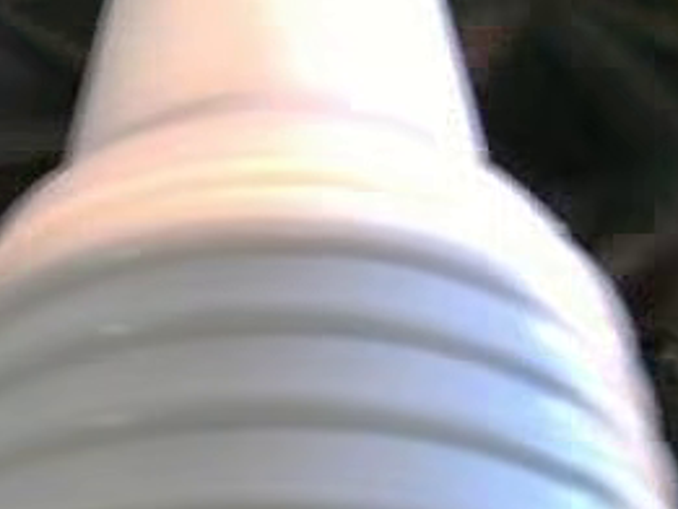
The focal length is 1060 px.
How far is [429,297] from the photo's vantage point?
6.6 centimetres

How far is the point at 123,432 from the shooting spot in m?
0.06

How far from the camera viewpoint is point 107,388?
60 millimetres

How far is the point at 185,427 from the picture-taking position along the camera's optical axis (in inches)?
2.29

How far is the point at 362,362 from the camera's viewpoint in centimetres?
6.2

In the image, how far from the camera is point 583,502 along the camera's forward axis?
63 millimetres

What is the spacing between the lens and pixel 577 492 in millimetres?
64

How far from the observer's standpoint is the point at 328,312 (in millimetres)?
63

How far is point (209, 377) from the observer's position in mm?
60

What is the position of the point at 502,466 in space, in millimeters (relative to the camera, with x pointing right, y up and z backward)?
(9, -12, -61)
